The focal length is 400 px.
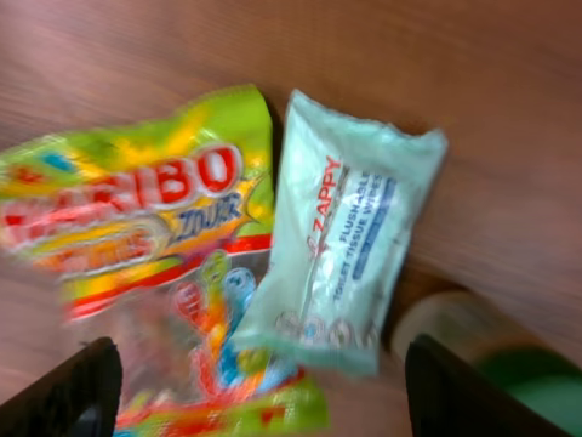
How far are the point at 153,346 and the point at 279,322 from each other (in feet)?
0.199

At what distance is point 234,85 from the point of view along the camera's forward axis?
0.193 m

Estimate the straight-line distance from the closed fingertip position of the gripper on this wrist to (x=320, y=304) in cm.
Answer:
9.5

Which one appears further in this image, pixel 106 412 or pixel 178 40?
pixel 178 40

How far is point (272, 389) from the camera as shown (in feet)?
0.629

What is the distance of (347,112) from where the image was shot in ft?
0.657

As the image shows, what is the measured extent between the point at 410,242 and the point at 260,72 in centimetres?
11.9

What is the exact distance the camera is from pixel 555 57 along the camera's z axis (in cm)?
20.3

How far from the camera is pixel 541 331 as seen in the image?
0.235 meters

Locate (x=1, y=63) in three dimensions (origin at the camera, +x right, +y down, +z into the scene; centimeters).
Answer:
(-14.1, -7.6, 18.2)

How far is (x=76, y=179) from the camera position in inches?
6.55

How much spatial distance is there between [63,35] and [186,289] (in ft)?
0.444

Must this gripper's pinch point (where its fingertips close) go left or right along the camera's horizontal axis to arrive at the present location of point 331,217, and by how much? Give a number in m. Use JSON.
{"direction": "right", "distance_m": 0.025}

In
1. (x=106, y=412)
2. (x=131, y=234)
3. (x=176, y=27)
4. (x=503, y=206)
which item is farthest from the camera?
(x=503, y=206)

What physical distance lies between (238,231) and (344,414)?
135 millimetres

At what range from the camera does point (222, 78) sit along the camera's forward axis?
19.2 cm

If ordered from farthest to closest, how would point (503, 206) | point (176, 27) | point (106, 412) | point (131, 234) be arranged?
point (503, 206), point (176, 27), point (131, 234), point (106, 412)

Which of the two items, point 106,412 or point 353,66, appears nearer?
point 106,412

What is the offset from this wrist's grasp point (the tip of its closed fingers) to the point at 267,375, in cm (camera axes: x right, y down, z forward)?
(-0.5, 4.2, 9.5)

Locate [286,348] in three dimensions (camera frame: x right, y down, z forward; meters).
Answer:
(-0.002, 0.063, 0.190)

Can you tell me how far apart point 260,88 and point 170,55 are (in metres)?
0.046

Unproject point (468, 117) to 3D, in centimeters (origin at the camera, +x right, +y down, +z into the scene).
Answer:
(9.0, -5.2, 20.6)

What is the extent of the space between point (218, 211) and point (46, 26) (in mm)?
123

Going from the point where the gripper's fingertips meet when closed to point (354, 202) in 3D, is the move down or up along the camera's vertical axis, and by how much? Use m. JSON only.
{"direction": "up", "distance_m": 0.041}

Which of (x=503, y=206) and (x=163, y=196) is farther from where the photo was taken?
(x=503, y=206)

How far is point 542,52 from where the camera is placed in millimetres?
202

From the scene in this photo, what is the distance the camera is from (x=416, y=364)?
0.093 meters
